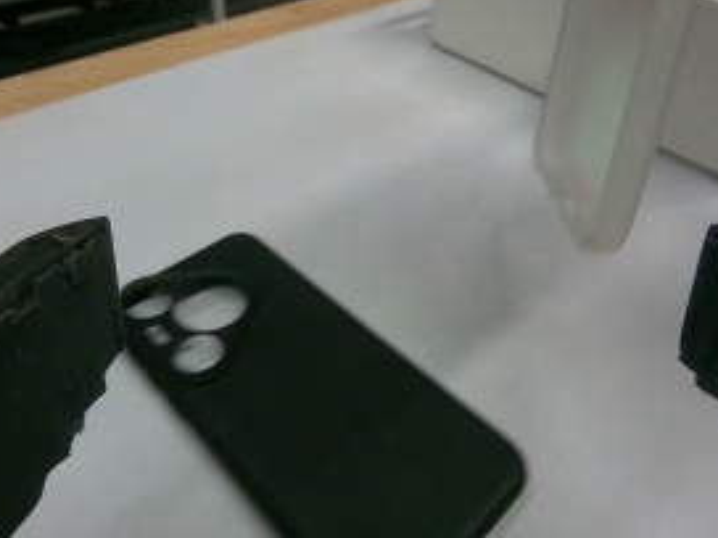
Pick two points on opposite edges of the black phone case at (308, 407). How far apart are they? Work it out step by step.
Physical size ≈ 7.5 cm
Edge pixels: (242, 489), (370, 332)
Size in pixels = √((370 - 242)² + (489 - 332)²) = 203 px
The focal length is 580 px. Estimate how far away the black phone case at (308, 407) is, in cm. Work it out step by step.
Depth = focal length × physical size / size in pixels = 580 × 7.5 / 203 = 21.4 cm
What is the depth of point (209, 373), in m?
0.21
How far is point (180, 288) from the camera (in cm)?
24.4
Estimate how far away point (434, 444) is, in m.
0.20
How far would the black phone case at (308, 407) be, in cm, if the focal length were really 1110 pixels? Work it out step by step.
Depth = focal length × physical size / size in pixels = 1110 × 7.5 / 203 = 41.0 cm
